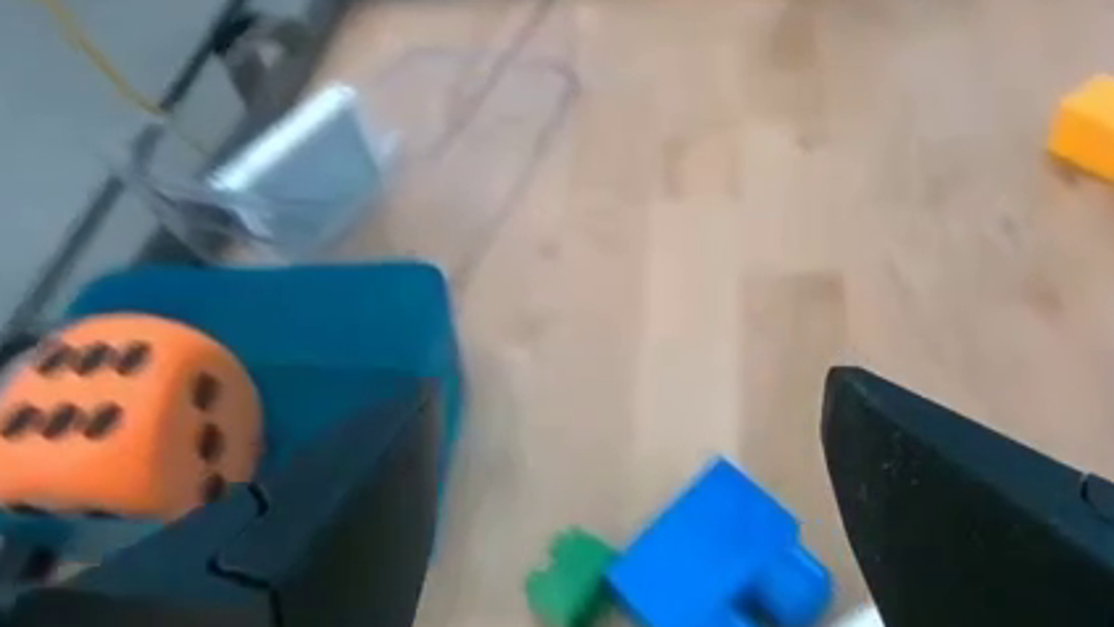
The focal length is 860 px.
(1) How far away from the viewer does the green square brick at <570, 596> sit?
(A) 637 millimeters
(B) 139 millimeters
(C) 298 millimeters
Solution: C
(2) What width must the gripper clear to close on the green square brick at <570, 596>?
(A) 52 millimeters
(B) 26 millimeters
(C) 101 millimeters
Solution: B
